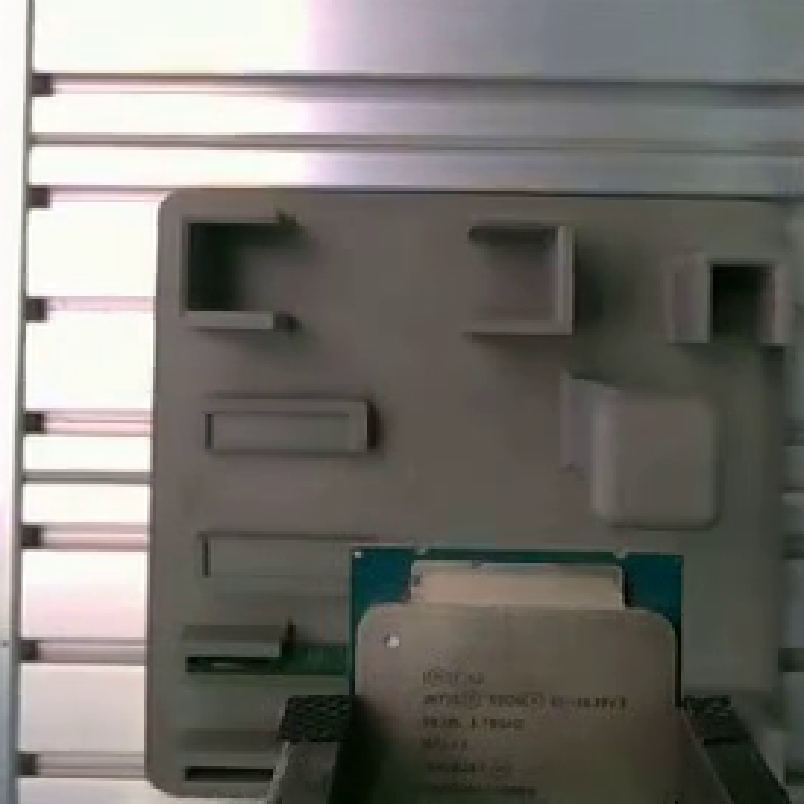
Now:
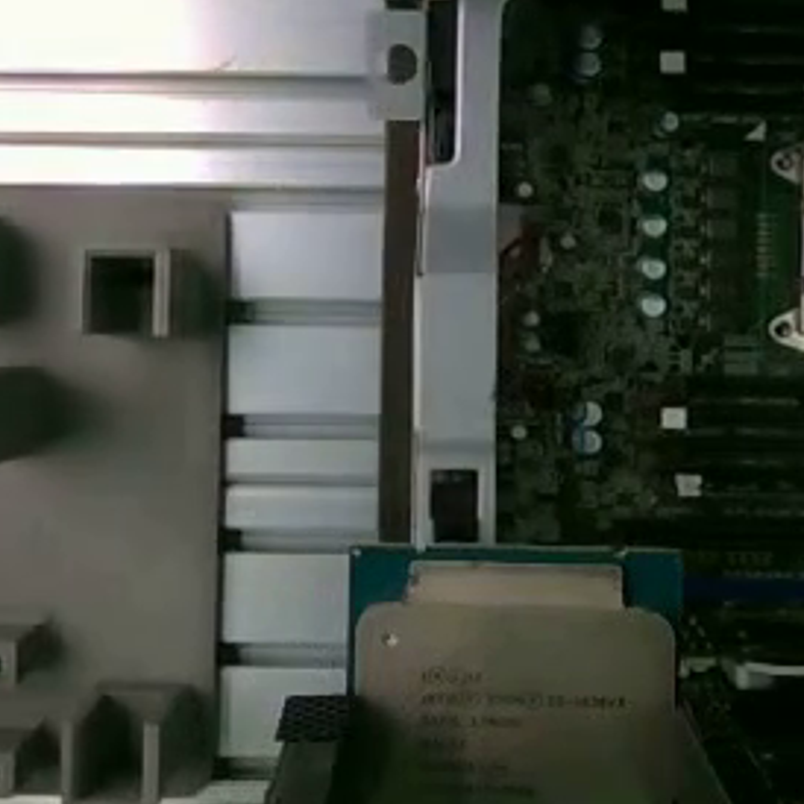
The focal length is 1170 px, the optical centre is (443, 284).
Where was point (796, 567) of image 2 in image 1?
out of view
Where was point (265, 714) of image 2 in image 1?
out of view
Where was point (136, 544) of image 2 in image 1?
[703, 550]
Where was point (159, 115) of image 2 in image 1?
[713, 125]
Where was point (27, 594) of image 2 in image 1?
hidden
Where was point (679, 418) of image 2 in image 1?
out of view
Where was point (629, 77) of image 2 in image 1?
out of view
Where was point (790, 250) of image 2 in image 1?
out of view
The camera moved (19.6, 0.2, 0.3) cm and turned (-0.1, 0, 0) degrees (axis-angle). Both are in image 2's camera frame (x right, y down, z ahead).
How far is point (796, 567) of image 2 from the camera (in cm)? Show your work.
Match in image 1: out of view, so can't triangulate
Depth ~ 38.4 cm
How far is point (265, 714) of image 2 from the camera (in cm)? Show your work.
Match in image 1: out of view, so can't triangulate
Depth ~ 40.5 cm
